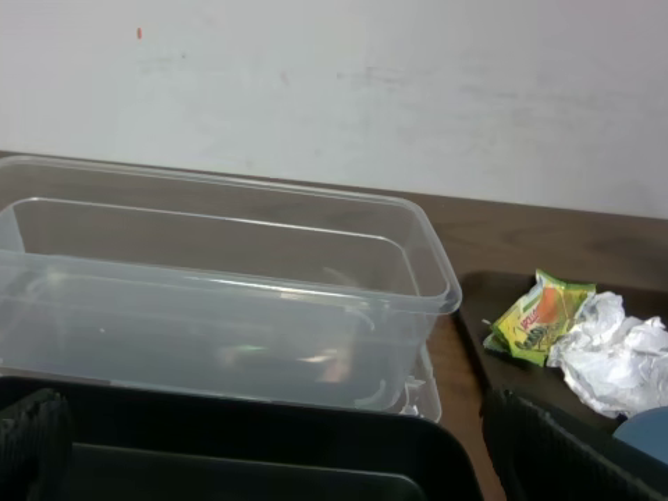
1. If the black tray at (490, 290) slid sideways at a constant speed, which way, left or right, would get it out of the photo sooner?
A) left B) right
B) right
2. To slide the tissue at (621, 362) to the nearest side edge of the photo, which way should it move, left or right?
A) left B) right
B) right
